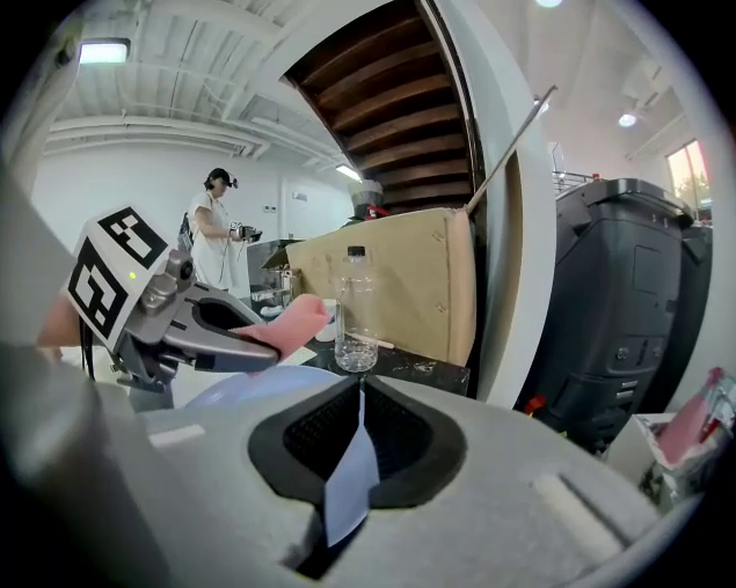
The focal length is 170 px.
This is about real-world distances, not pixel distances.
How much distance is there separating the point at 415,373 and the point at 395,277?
18.8cm

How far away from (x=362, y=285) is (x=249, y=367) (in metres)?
0.195

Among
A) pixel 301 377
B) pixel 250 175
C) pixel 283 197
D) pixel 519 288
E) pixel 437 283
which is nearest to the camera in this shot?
pixel 301 377

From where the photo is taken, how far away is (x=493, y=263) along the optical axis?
1015mm

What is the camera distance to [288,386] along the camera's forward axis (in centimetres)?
25.4

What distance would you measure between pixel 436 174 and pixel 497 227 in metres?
1.194

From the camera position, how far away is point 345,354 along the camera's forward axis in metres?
0.315

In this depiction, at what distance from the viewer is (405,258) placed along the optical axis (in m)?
0.310

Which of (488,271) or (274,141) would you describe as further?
(274,141)

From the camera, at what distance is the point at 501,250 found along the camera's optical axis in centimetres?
72.4

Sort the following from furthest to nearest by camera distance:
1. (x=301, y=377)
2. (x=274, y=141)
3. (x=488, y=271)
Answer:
1. (x=274, y=141)
2. (x=488, y=271)
3. (x=301, y=377)

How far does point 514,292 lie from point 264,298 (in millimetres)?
717

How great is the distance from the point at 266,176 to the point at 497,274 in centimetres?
314.1

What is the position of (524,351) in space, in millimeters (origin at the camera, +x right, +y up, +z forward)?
(453, -168, 399)

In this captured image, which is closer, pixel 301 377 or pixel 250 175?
pixel 301 377

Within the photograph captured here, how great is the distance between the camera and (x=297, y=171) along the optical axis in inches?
100.86

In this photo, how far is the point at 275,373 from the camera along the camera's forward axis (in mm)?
255

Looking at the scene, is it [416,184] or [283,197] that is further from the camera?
[283,197]

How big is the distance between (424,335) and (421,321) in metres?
0.032

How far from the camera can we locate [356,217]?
1726 mm

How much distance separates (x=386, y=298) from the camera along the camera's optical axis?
0.367 metres

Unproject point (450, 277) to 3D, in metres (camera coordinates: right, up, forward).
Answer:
(0.139, 0.028, 0.281)

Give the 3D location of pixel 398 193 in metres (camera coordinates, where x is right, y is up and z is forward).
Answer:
(0.404, 1.328, 2.115)
